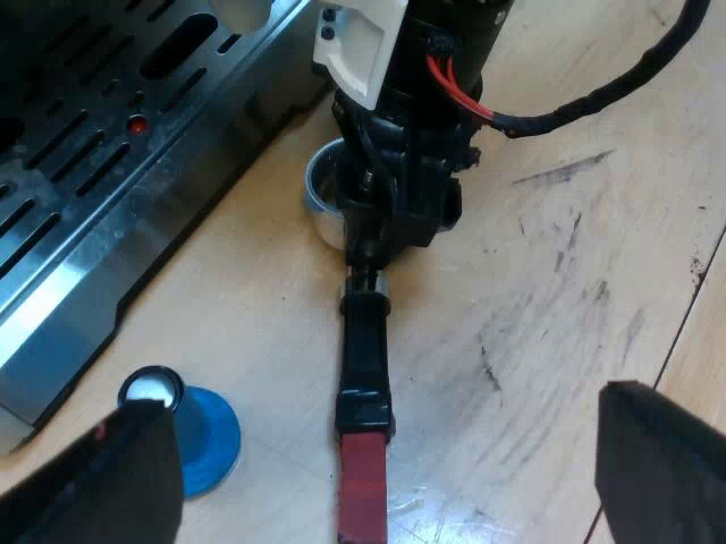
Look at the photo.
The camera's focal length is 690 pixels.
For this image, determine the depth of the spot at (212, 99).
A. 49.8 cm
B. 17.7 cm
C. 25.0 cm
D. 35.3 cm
D
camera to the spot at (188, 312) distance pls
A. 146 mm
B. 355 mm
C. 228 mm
B
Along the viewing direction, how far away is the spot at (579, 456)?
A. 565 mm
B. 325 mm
B
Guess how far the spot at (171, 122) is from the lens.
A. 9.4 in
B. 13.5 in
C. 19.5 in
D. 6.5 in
B
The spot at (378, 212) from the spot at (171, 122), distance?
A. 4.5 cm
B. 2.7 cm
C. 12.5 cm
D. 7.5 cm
C
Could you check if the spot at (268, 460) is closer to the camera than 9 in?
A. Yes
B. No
B
